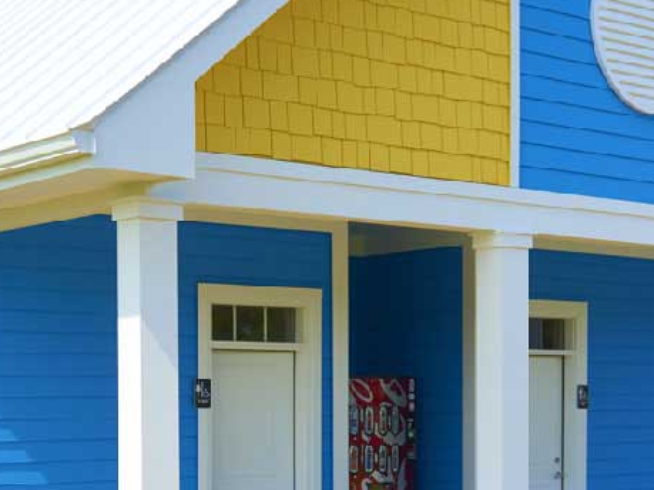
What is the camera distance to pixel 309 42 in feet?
30.5

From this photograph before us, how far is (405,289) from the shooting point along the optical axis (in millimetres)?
14933

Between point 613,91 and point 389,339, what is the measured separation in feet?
14.3

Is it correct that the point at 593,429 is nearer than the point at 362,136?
No

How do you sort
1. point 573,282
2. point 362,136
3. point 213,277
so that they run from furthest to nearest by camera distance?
point 573,282 > point 213,277 > point 362,136

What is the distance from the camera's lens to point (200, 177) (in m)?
8.75

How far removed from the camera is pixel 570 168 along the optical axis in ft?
36.5

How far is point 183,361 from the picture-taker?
11963mm

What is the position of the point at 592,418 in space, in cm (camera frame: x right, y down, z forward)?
(249, 162, 1520)

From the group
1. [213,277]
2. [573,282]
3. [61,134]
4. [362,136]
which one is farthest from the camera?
[573,282]

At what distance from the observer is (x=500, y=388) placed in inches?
418

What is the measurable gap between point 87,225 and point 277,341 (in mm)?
1920

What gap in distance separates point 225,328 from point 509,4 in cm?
347

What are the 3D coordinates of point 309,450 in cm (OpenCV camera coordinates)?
(-13, 160, 1259)

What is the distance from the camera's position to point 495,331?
10.7 m

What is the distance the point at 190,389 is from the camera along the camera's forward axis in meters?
12.0

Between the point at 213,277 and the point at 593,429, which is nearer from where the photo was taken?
the point at 213,277

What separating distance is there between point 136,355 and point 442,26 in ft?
10.3

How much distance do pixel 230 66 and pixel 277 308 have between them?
4.04 metres

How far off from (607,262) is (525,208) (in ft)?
15.9

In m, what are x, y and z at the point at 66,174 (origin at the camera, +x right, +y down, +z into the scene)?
(-1.34, -0.36, 8.19)

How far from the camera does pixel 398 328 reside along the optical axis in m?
15.0

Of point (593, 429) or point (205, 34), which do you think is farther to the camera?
point (593, 429)
